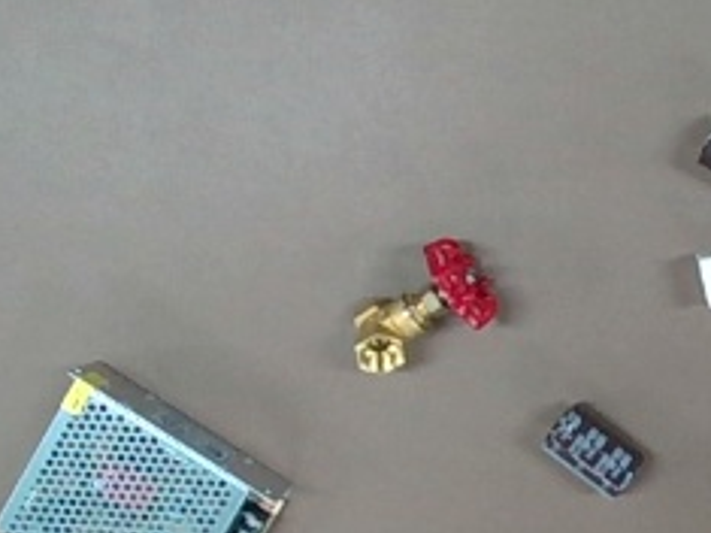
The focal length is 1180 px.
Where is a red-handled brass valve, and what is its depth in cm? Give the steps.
Pixel: (391, 322)
Edges: (357, 335), (481, 272)
Apparent size = √((481 − 357)² + (335 − 272)²) = 139 px
Physical size ≈ 7.4 cm
Depth = focal length × physical size / apparent size = 1180 × 7.4 / 139 = 62.8 cm
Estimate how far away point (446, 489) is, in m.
0.644
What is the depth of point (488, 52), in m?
0.610
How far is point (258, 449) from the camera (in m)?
0.651
